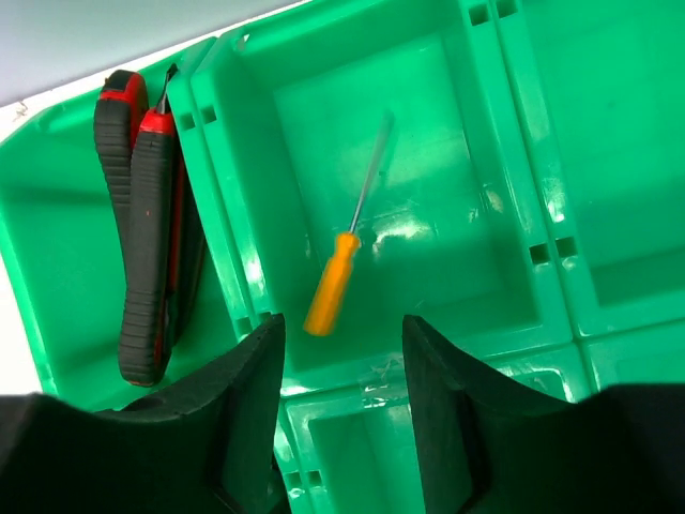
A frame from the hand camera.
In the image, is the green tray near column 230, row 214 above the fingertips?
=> Yes.
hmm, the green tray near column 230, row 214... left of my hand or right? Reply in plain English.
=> The lateral correction needed for the green tray near column 230, row 214 is to the left.
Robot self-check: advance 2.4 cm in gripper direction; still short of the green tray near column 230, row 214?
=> Yes.
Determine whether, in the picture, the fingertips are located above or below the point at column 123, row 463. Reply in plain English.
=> The fingertips appear above the point at column 123, row 463 in the picture.
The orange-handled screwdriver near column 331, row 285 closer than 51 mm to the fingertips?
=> No.
